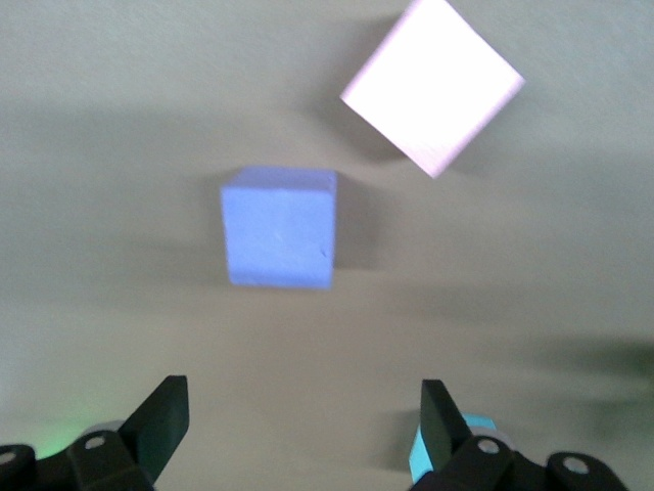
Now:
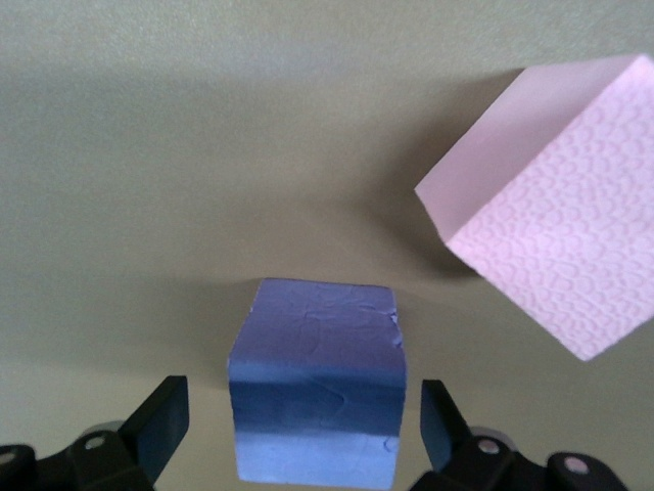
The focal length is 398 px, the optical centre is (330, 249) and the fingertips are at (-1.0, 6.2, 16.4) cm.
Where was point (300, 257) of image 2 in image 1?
[271, 149]
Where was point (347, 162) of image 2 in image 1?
[299, 78]
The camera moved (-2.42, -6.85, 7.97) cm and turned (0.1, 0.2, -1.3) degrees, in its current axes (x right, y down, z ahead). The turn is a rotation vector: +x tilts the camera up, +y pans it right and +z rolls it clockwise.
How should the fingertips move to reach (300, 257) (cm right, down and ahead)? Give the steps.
In image 1: (271, 149)
Lens distortion: small
Corrected for the turn = (271, 149) rotated by (-0.1, -0.2, 1.3) degrees = (272, 148)
Shift in y = 148 - 257 = -109 px
Pixels from centre = 148 - 249 = -101 px
Depth = (focal length * move down - pixels from centre * move ahead) / shift = (398 * (-6.85) - (-101) * 7.97) / (-109) = (-2726.3 - (-804.97)) / (-109) = -1921.33 / (-109) = 17.6 cm
Right of the camera = (x - centre x) * depth / focal length = (300 - 330) * 17.6 / 398 = -1.3 cm
Down from the camera = (y - centre y) * depth / focal length = (257 - 249) * 17.6 / 398 = 0.4 cm
From the fingertips = (right, down, depth) - fingertips = (-1.3, 0.4, 17.6) - (-1.0, 6.2, 16.4) = (-0.3, -5.8, 1.2) cm
Between the fingers? no
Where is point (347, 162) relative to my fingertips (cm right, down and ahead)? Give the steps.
In image 1: (299, 78)
Lens distortion: small
Corrected for the turn = (299, 78) rotated by (-0.1, -0.2, 1.3) degrees = (302, 78)
Shift in y = 78 - 162 = -84 px
Pixels from centre = 78 - 249 = -171 px
Depth = (focal length * move down - pixels from centre * move ahead) / shift = (398 * (-6.85) - (-171) * 7.97) / (-84) = (-2726.3 - (-1362.87)) / (-84) = -1363.43 / (-84) = 16.2 cm
Right of the camera = (x - centre x) * depth / focal length = (347 - 330) * 16.2 / 398 = 0.7 cm
Down from the camera = (y - centre y) * depth / focal length = (162 - 249) * 16.2 / 398 = -3.5 cm
From the fingertips = (right, down, depth) - fingertips = (0.7, -3.5, 16.2) - (-1.0, 6.2, 16.4) = (1.7, -9.7, -0.2) cm
Between the fingers? no
